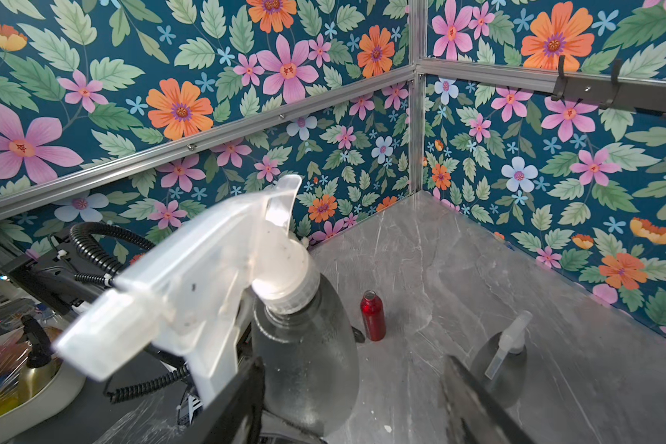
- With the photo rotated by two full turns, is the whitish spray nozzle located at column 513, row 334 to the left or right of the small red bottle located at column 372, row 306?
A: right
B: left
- A
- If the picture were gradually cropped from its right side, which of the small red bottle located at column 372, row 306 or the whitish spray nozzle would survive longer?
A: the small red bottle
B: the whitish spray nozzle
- A
